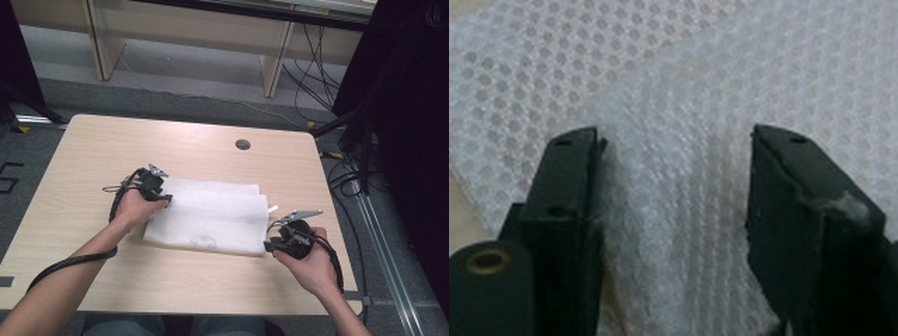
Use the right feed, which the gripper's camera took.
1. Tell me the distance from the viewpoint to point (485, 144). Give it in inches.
4.3 in
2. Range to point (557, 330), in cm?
7.4 cm
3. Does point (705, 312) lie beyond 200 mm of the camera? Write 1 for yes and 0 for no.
0
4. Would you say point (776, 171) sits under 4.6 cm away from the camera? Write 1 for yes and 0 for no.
0
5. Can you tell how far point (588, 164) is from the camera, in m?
0.086 m
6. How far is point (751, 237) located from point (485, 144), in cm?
5.5 cm
